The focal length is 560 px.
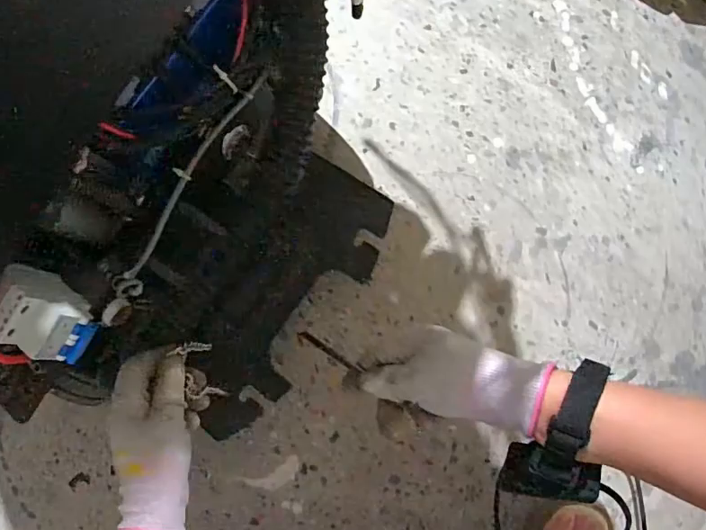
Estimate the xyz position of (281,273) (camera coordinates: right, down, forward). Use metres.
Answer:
(-0.059, 0.007, 0.459)

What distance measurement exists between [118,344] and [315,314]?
0.210 m

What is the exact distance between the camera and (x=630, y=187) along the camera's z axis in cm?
56.2

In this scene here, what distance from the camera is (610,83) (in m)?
0.573

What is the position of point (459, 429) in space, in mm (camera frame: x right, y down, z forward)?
(113, 166, 544)

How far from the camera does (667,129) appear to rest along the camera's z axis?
56.5 centimetres

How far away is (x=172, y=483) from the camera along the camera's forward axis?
343 mm

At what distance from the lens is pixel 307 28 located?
382 mm

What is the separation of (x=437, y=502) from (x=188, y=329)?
31.3 cm

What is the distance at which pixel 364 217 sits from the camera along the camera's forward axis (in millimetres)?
472

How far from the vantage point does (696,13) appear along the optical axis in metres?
0.579

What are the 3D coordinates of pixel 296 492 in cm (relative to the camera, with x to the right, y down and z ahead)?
(-5.1, 23.9, 54.8)

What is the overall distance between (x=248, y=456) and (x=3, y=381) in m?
0.267

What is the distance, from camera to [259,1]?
36.3 cm

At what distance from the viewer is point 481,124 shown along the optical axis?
0.573 metres
